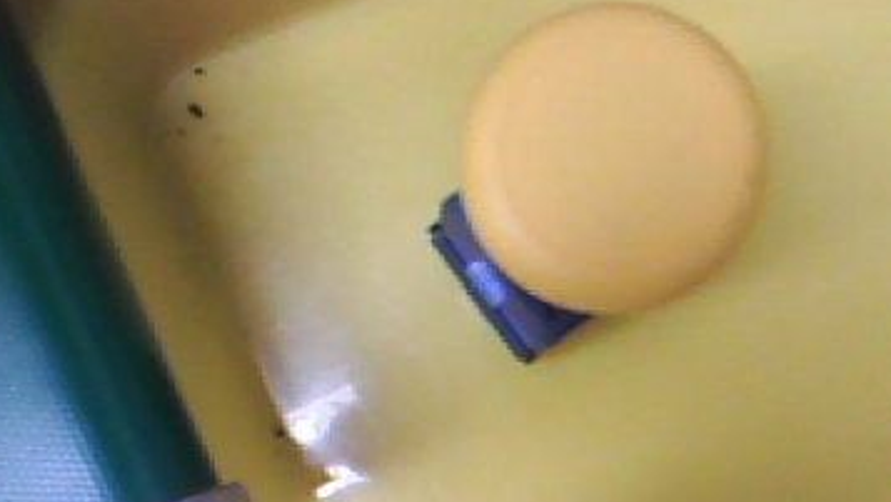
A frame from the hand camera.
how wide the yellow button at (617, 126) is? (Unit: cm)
~3.8 centimeters
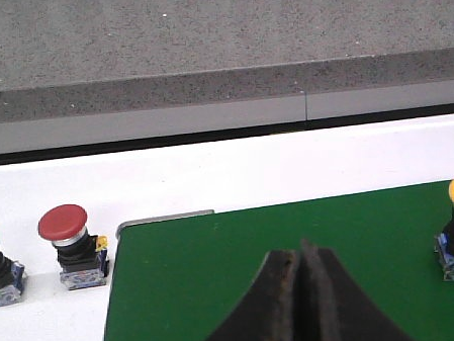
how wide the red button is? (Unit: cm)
~3.7 centimeters
